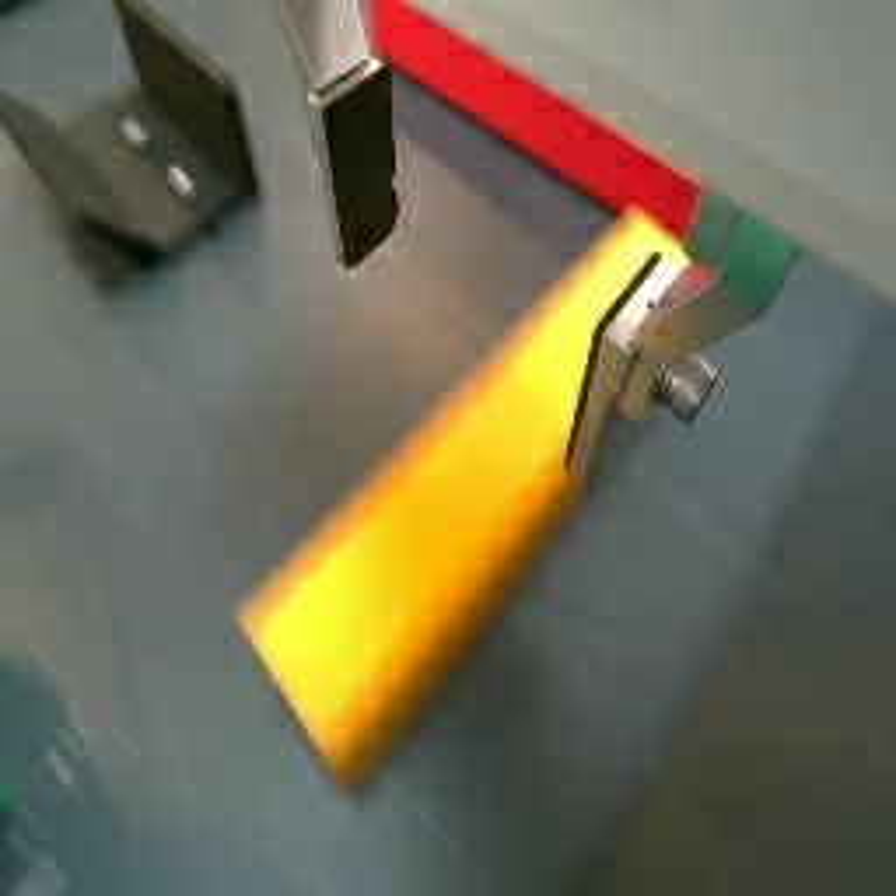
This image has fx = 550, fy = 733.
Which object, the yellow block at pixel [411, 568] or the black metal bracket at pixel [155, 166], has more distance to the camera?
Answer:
the black metal bracket
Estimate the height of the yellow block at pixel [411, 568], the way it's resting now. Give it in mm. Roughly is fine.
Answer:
about 37 mm
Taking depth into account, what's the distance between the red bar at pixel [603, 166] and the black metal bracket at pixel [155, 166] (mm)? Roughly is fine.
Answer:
about 243 mm
